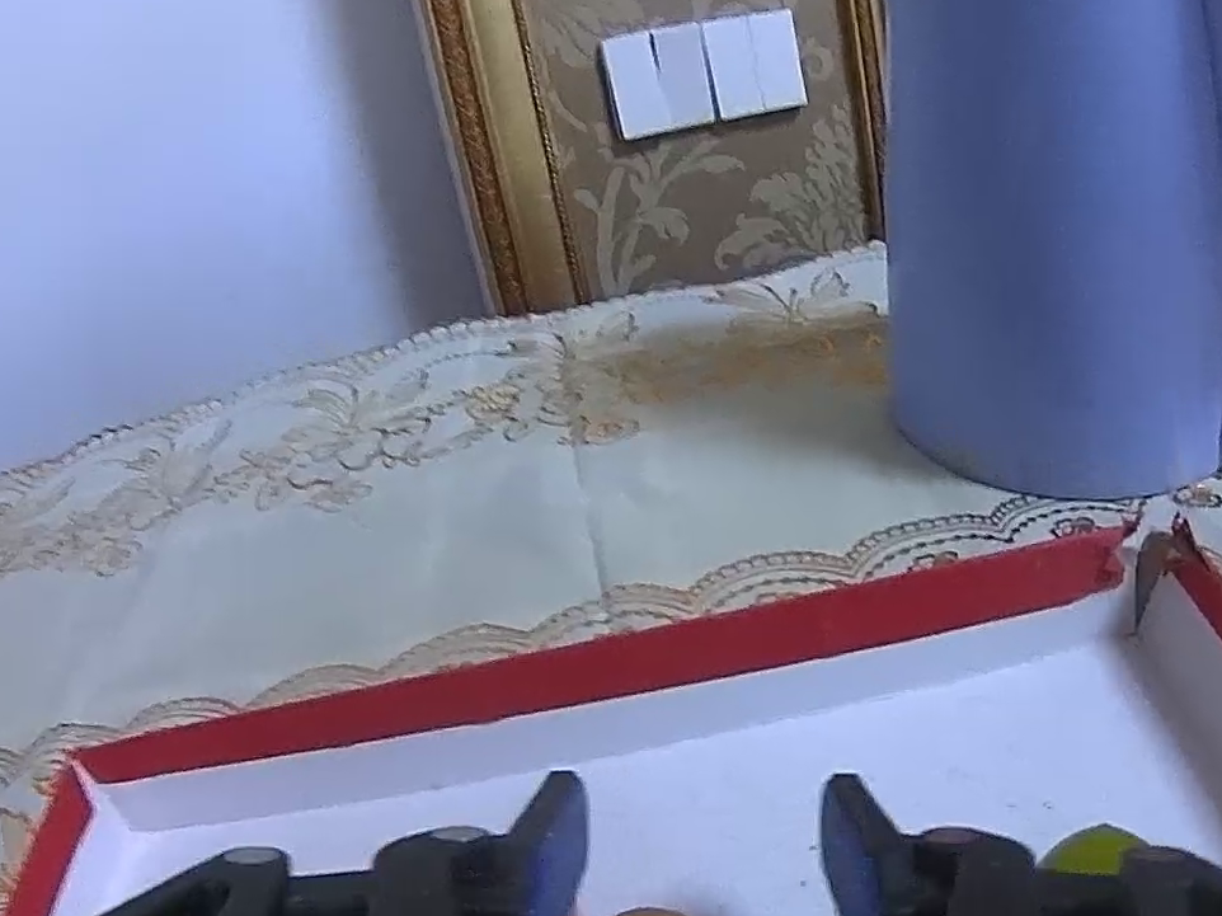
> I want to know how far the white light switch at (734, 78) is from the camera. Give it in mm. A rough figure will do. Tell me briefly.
I'd estimate 730 mm.
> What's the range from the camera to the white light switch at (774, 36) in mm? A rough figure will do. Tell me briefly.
721 mm, roughly.
